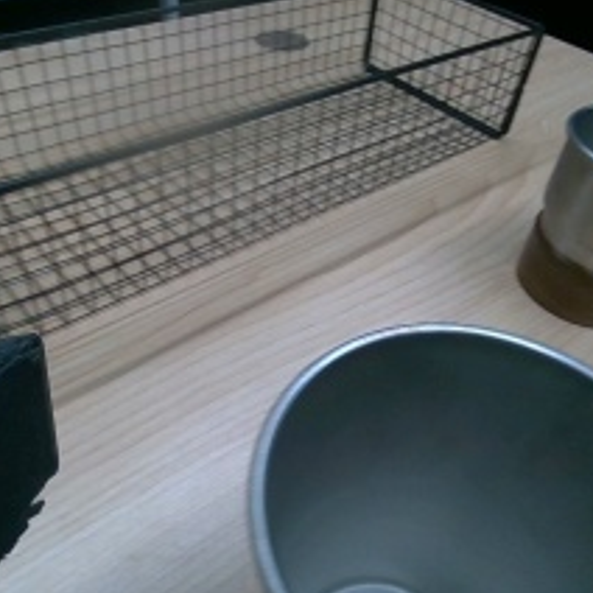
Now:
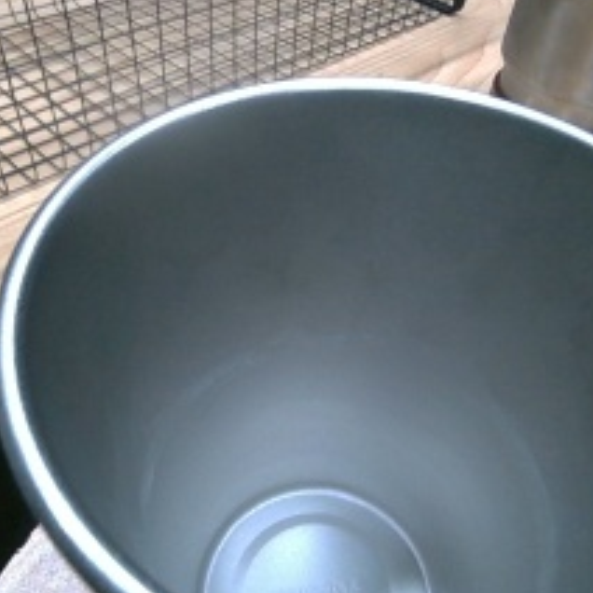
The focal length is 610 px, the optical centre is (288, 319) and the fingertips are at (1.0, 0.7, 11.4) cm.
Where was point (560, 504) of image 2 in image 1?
out of view
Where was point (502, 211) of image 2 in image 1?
[545, 415]
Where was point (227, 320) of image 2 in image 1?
[343, 468]
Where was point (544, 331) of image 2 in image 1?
[572, 499]
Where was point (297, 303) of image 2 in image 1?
[391, 456]
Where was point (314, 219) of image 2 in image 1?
[412, 405]
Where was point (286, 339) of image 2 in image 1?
[378, 478]
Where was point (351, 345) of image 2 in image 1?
[426, 485]
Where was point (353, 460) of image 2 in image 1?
[418, 568]
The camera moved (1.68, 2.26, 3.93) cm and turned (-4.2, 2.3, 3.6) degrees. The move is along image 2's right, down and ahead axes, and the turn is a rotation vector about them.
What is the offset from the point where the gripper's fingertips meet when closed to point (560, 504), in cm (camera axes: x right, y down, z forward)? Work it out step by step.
In image 1: out of view, so can't triangulate
Depth: about 8.9 cm
Right of the camera = (x - centre x) * depth / focal length = (560 - 288) * 8.9 / 610 = 4.0 cm
Down from the camera = (y - centre y) * depth / focal length = (504 - 319) * 8.9 / 610 = 2.7 cm
From the fingertips = (right, down, depth) - fingertips = (4.0, 2.7, 8.9) - (1.0, 0.7, 11.4) = (3.0, 2.0, -2.5) cm
Between the fingers? maybe
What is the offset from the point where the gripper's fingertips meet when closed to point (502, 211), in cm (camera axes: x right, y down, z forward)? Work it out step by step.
In image 1: (545, 415)
Lens distortion: small
Corrected for the turn = (545, 415) rotated by (4.2, -2.3, -3.6) degrees = (519, 353)
Shift in y = 353 - 211 = 142 px
Pixels from centre = 353 - 319 = 34 px
Depth = (focal length * move down - pixels from centre * move ahead) / shift = (610 * 2.26 - 34 * 3.93) / 142 = (1378.6 - 133.62) / 142 = 1244.98 / 142 = 8.8 cm
Right of the camera = (x - centre x) * depth / focal length = (502 - 288) * 8.8 / 610 = 3.1 cm
Down from the camera = (y - centre y) * depth / focal length = (211 - 319) * 8.8 / 610 = -1.6 cm
From the fingertips = (right, down, depth) - fingertips = (3.1, -1.6, 8.8) - (1.0, 0.7, 11.4) = (2.1, -2.3, -2.6) cm
Between the fingers? no
